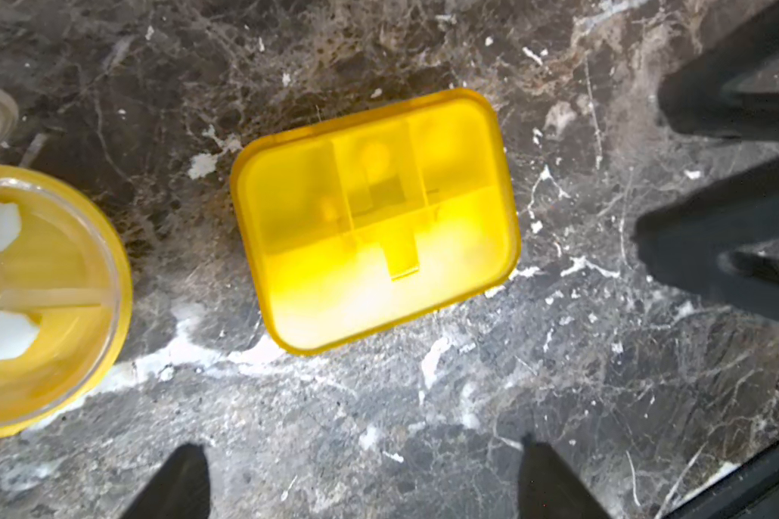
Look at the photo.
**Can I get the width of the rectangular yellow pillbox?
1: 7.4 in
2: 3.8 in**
2: 3.8 in

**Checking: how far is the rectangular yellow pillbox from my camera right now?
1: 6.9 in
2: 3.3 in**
1: 6.9 in

